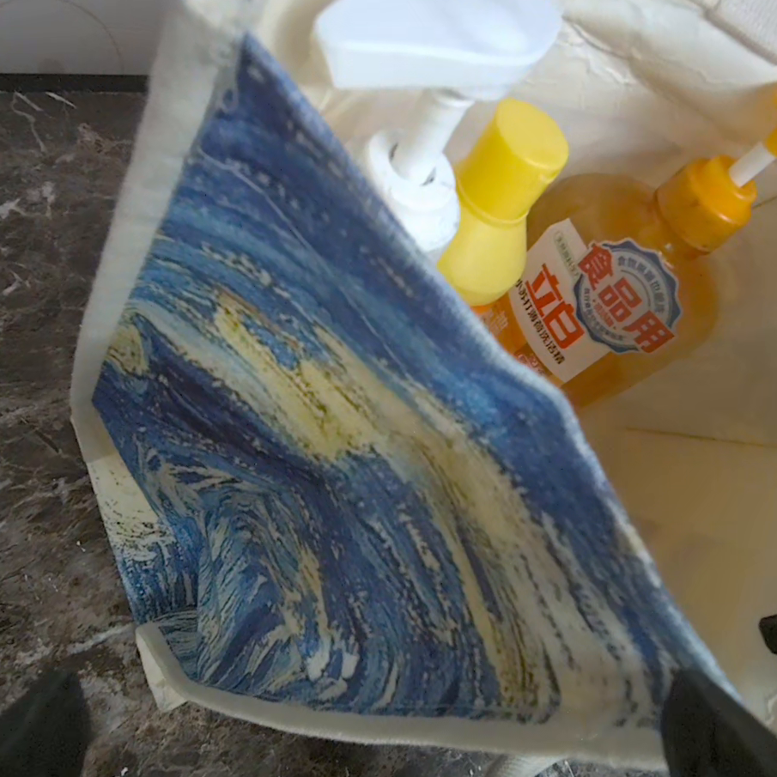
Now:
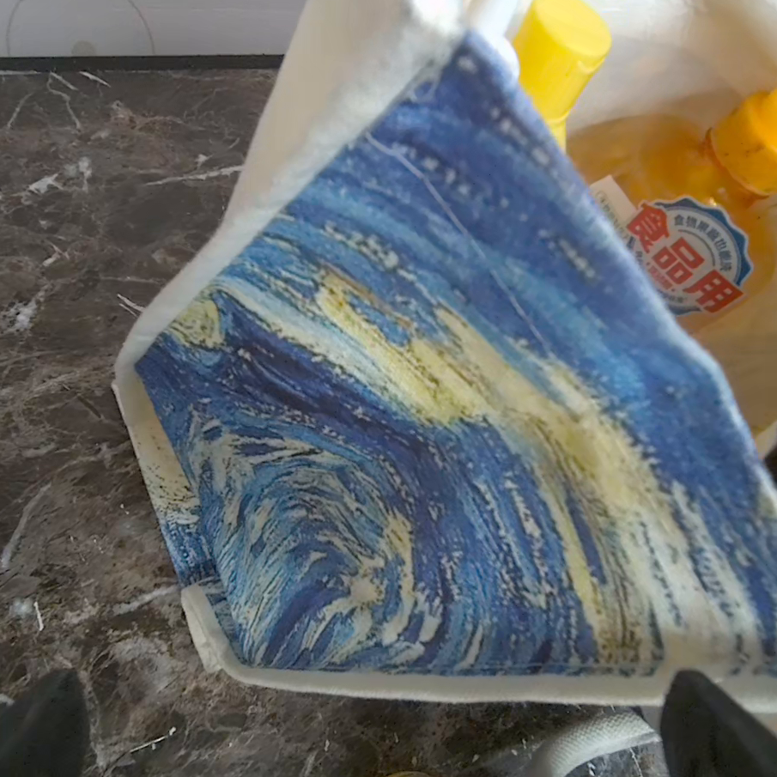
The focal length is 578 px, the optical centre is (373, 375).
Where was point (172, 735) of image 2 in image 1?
[123, 775]
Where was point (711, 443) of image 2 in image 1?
moved
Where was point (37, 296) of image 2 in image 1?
out of view
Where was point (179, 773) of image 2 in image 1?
out of view
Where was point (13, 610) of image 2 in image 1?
out of view
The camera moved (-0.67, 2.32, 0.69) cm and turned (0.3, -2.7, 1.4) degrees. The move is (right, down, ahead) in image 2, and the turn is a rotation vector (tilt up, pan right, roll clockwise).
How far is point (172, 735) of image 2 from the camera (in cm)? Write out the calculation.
Same point in image 1: (123, 775)
Lens distortion: small, but non-square pixels can throw off triangulation
Estimated depth ~ 26.6 cm
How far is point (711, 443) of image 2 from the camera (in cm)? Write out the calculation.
Same point in image 1: it moved, so can't triangulate
Estimated depth ~ 10.0 cm
